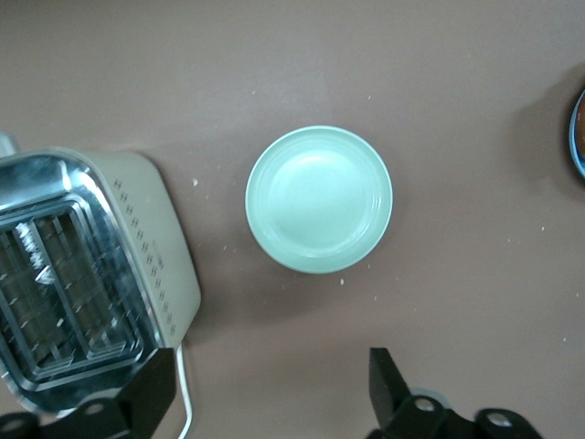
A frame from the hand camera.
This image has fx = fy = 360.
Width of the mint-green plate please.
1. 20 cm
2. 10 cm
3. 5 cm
1
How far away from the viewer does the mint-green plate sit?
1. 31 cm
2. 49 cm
2
